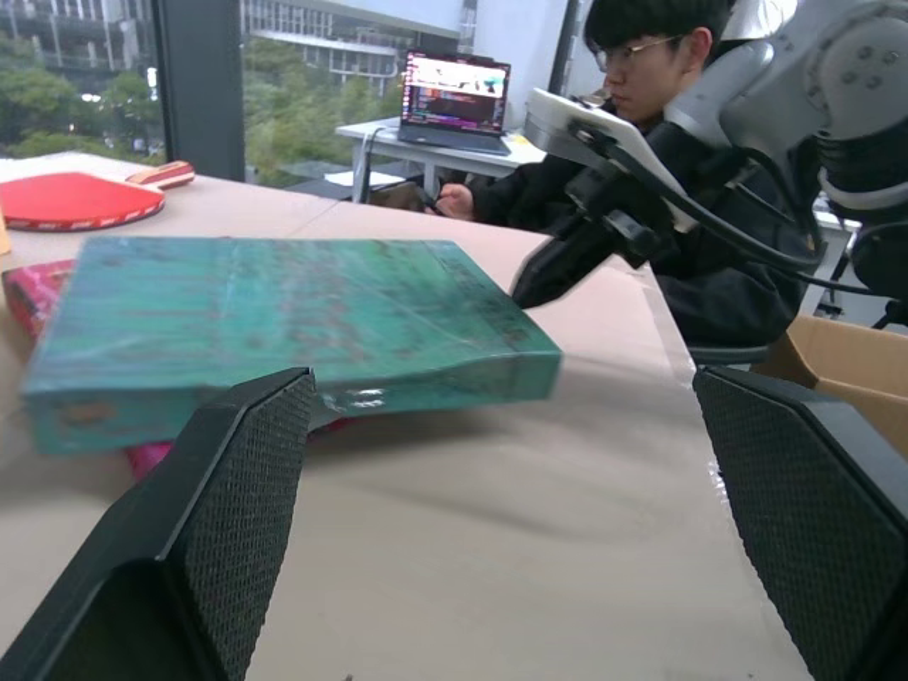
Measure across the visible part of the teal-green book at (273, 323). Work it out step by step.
Real size ≈ 24.3 cm
Endpoints: (36, 351), (508, 296)
Size in the image = √((508 - 36)² + (351 - 296)²) = 475 px
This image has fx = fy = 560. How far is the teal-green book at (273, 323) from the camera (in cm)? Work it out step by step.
Depth = focal length × real size / size in the image = 560 × 24.3 / 475 = 28.6 cm
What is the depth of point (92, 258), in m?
0.317
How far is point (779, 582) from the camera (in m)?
0.075
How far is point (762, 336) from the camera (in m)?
0.830
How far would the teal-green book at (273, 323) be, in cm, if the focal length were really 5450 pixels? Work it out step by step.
Depth = focal length × real size / size in the image = 5450 × 24.3 / 475 = 278.8 cm
